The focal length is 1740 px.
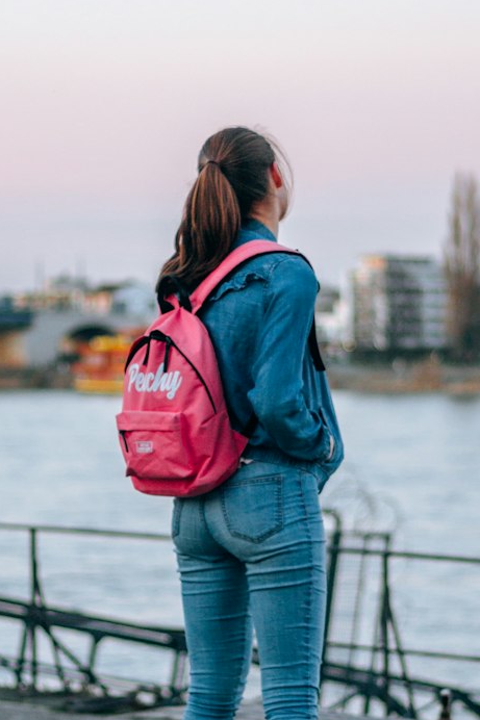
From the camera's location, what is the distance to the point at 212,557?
406 centimetres

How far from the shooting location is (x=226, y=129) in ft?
13.6

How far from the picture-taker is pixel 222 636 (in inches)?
162

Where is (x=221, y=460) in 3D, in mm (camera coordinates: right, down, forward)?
(-42, 226, 3905)

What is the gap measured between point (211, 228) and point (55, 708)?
6.37m

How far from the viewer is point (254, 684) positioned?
1737cm

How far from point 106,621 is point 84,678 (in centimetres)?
143

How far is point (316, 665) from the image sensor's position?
401 cm

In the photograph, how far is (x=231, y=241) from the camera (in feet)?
13.4

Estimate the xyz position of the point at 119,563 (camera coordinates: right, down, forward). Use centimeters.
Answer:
(-247, 417, 3557)

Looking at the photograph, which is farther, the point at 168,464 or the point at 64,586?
the point at 64,586

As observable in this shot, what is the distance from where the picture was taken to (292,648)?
3.95 meters

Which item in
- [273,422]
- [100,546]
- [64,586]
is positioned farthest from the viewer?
[100,546]

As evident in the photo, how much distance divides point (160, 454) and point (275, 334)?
39 centimetres

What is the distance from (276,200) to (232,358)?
0.44m

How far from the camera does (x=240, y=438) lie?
393 centimetres

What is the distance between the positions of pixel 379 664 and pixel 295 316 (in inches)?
715

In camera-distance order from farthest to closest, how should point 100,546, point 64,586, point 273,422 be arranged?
1. point 100,546
2. point 64,586
3. point 273,422

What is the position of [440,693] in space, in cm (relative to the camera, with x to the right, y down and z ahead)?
(81, 134, 695)

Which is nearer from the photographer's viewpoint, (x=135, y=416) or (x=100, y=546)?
(x=135, y=416)

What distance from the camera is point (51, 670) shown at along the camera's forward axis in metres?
16.2

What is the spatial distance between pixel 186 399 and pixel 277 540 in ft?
1.24
